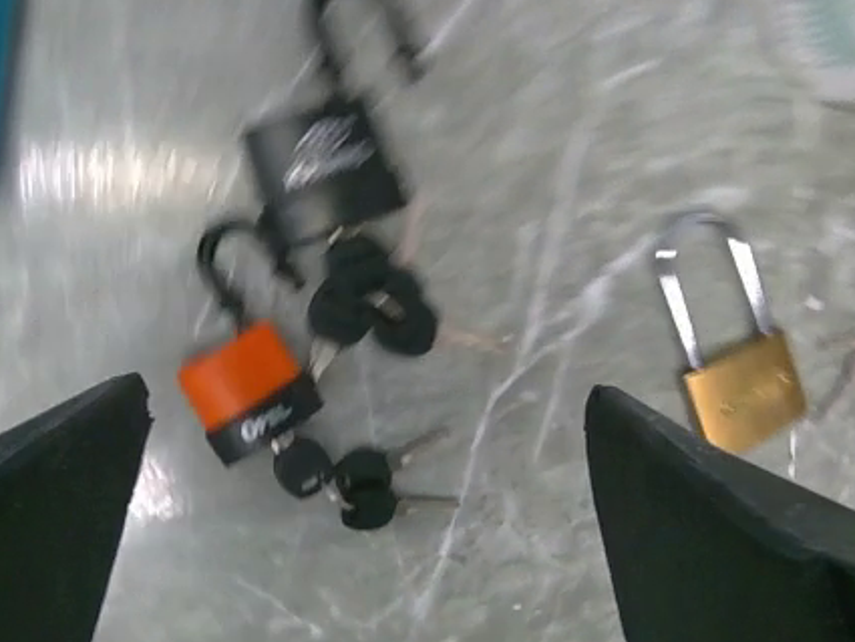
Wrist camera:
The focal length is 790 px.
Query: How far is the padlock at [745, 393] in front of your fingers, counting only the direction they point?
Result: around 0.123 m
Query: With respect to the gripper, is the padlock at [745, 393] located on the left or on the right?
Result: right
